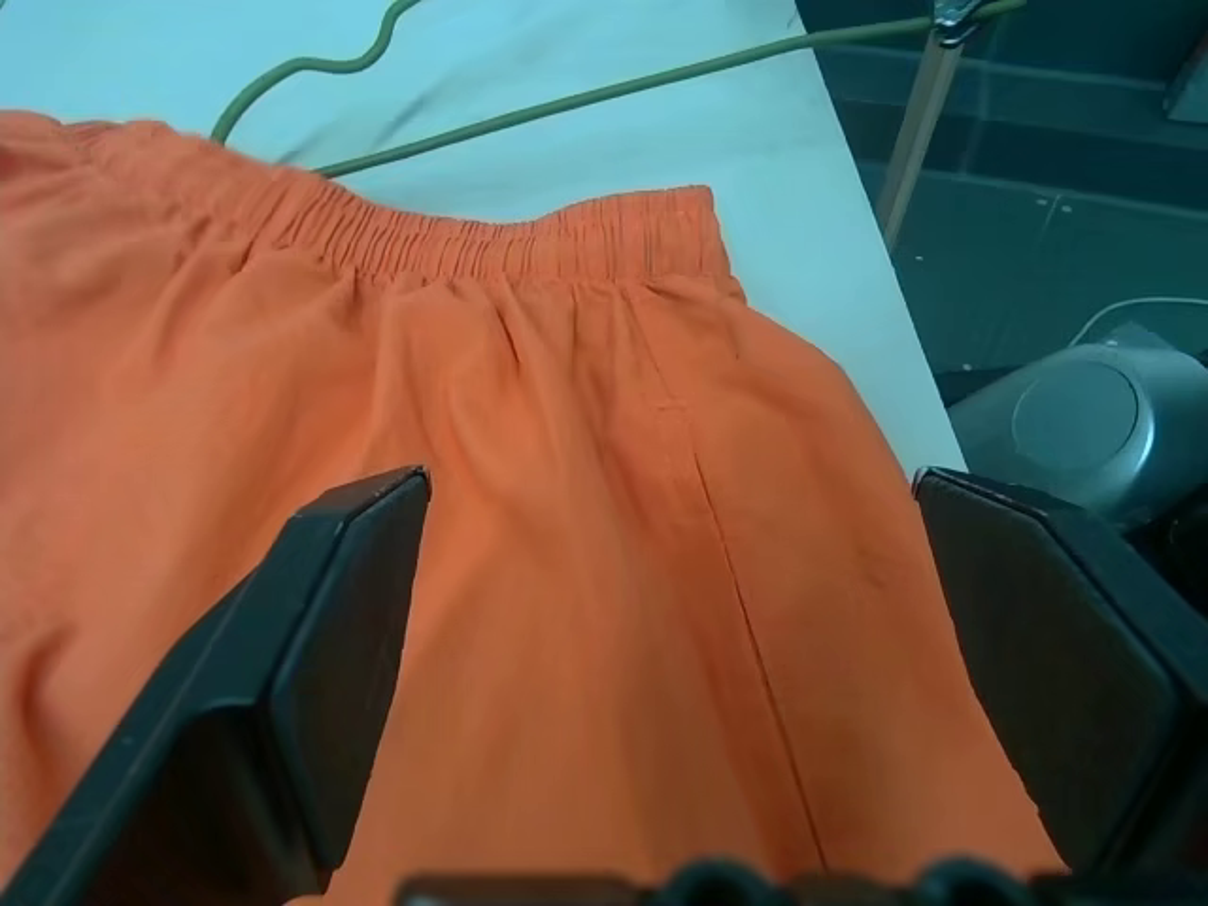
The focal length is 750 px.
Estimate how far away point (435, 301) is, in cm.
21.5
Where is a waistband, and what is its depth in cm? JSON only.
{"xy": [644, 234], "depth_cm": 22.7}
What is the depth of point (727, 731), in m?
0.157
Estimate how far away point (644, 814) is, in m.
0.143
